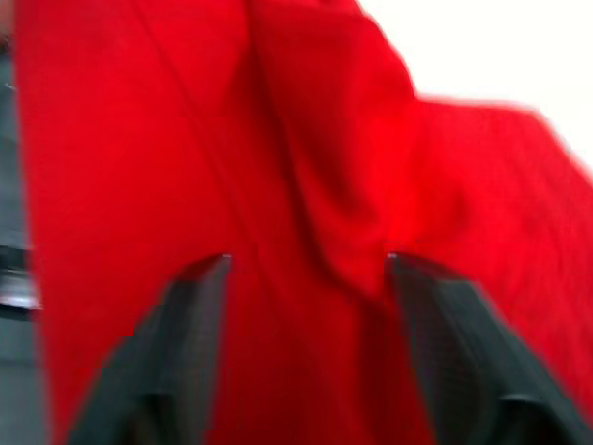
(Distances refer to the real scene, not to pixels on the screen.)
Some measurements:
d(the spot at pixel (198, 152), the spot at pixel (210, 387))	8 cm
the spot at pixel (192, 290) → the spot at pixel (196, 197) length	5 cm
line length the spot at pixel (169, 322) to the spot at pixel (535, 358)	6 cm
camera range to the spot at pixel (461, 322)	7 cm
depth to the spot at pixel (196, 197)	12 cm
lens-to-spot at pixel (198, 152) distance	13 cm
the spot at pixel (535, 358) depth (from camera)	6 cm
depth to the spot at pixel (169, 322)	7 cm
